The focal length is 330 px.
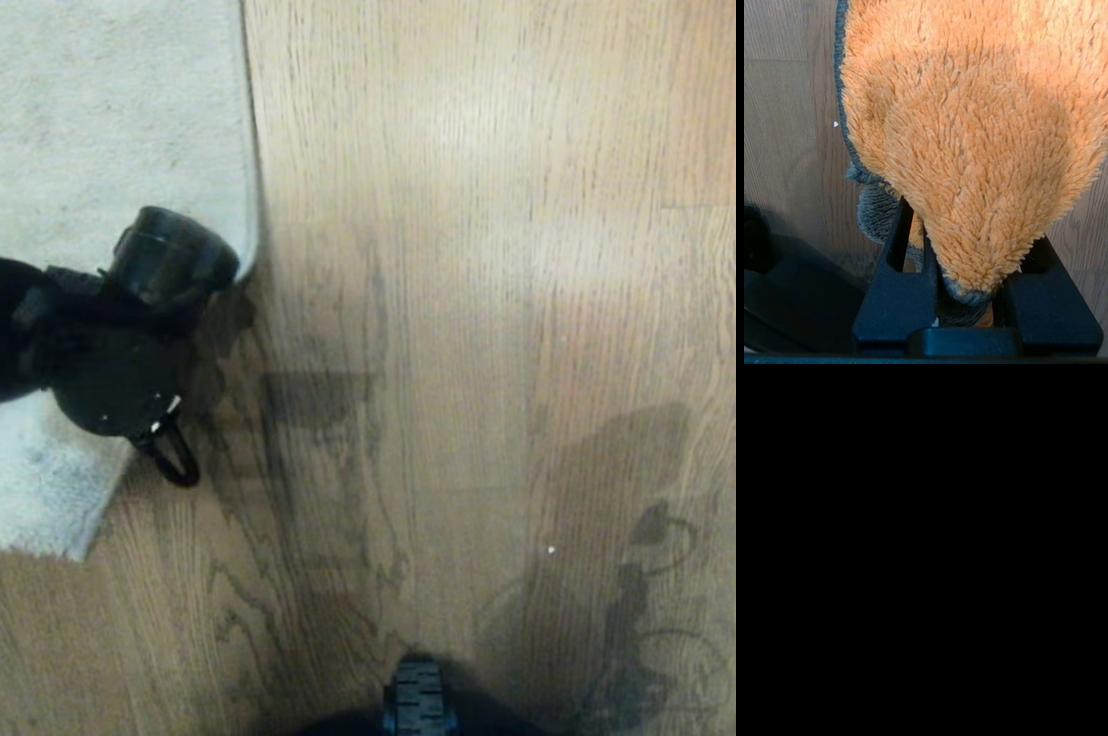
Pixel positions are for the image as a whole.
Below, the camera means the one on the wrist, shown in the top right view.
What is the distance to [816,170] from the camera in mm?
488

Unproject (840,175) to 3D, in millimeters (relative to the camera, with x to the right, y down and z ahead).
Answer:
(-128, -9, 487)

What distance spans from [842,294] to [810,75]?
334 mm

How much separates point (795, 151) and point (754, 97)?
91 millimetres

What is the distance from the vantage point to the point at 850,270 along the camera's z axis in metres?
0.560

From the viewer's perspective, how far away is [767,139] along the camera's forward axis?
1.561 ft

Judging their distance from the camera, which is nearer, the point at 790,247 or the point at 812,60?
the point at 812,60

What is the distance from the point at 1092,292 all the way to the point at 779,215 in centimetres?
52.7

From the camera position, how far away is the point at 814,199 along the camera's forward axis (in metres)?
0.511

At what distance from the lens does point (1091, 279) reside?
0.510m

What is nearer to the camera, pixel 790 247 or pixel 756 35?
pixel 756 35

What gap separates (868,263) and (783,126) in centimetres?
25.6

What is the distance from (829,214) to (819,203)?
0.078 feet

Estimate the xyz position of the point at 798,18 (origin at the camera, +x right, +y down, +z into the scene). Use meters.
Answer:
(-0.156, -0.200, 0.399)

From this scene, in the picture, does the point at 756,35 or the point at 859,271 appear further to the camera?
the point at 859,271

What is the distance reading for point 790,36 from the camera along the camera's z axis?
0.410 meters

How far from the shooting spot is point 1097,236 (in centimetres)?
47.4

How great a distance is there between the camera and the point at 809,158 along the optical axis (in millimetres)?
481

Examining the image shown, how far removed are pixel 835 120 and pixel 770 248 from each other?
0.875ft

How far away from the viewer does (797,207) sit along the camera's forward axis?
52.1 centimetres

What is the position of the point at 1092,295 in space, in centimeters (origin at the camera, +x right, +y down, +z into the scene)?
(27.3, 18.6, 52.4)
